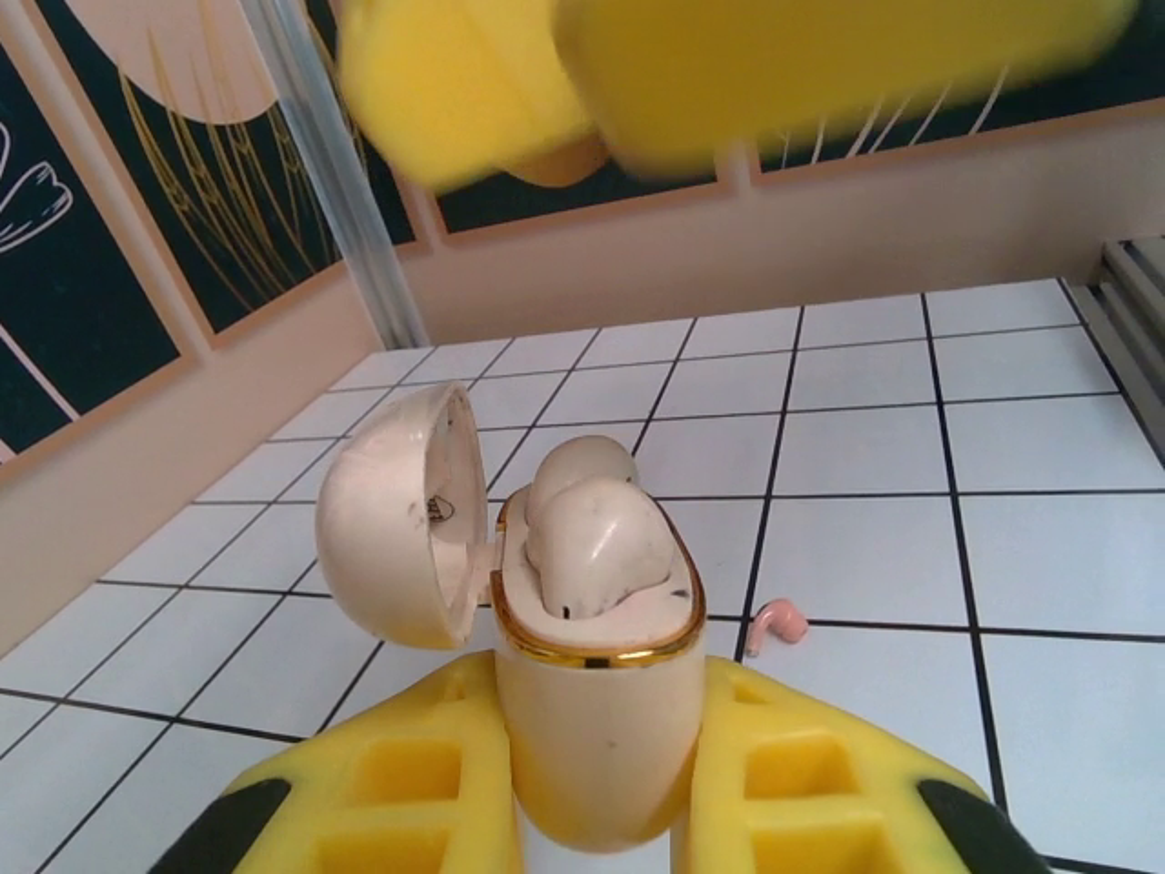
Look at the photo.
<question>x, y, z in mm of the pale earbud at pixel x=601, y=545 relative to the camera (x right, y down, z forward)?</question>
<answer>(2, 10, 69)</answer>
